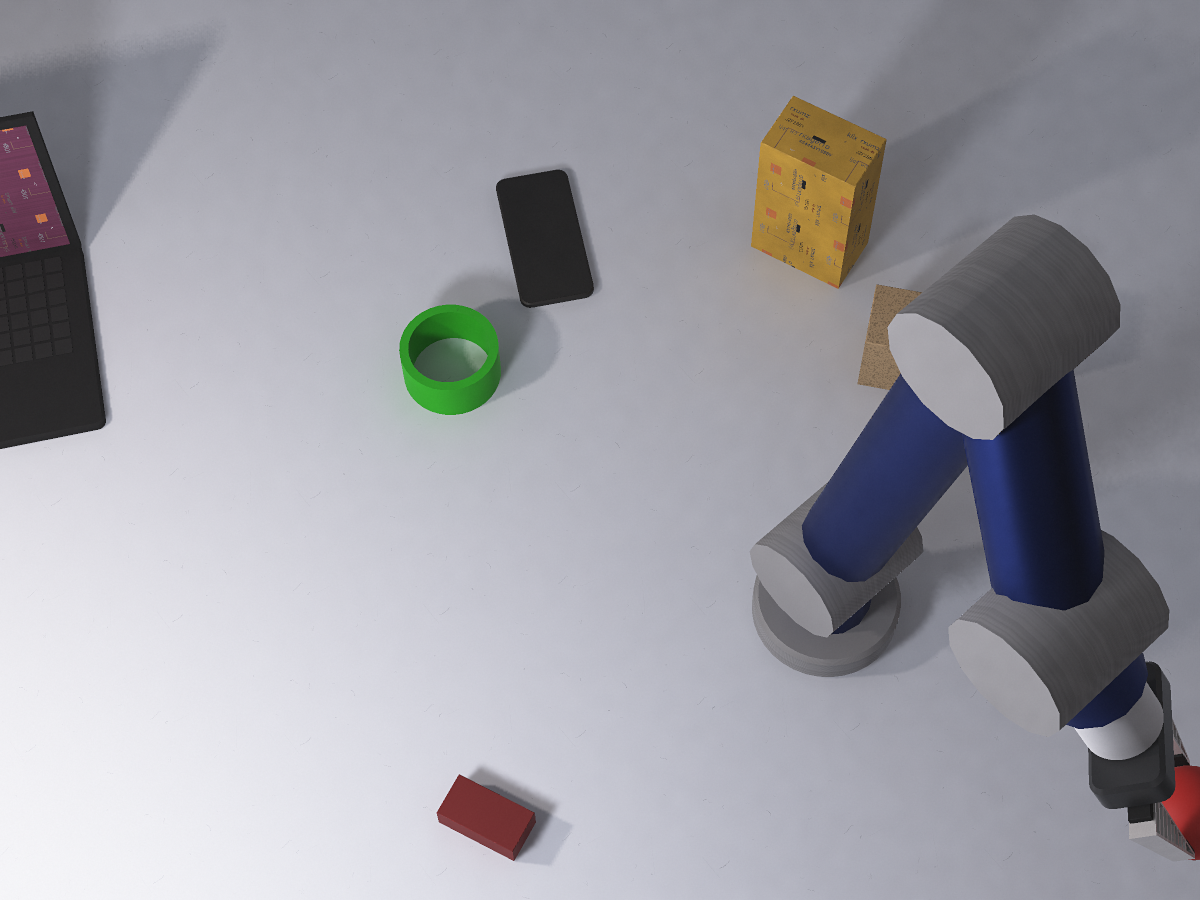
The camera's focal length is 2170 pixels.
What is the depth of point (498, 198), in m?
2.157
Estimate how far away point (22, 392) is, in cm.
205.4
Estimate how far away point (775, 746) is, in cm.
189.5
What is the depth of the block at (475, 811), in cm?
185.7
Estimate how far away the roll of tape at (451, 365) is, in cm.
207.0
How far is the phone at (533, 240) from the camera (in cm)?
214.1
